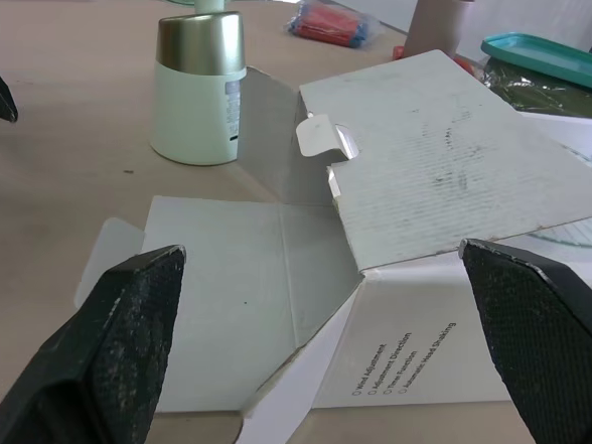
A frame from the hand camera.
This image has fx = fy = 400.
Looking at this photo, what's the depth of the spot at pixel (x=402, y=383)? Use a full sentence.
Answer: From the lens, the spot at pixel (x=402, y=383) is about 16.2 centimeters away.
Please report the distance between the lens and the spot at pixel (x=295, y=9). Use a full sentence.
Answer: From the lens, the spot at pixel (x=295, y=9) is about 74.8 centimeters away.
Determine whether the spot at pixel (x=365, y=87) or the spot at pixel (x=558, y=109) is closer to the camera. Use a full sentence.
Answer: Of the two, the spot at pixel (x=365, y=87) and the spot at pixel (x=558, y=109), the one nearest the camera is the spot at pixel (x=365, y=87).
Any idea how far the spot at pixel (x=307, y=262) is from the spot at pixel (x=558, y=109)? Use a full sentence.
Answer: Taking depth into account, the spot at pixel (x=307, y=262) and the spot at pixel (x=558, y=109) are 31.5 centimeters apart.
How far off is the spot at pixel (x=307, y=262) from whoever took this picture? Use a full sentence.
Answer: Measured from the camera, the spot at pixel (x=307, y=262) is 23.5 centimeters away.
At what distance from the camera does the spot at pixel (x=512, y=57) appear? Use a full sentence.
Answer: From the lens, the spot at pixel (x=512, y=57) is about 39.9 centimeters away.
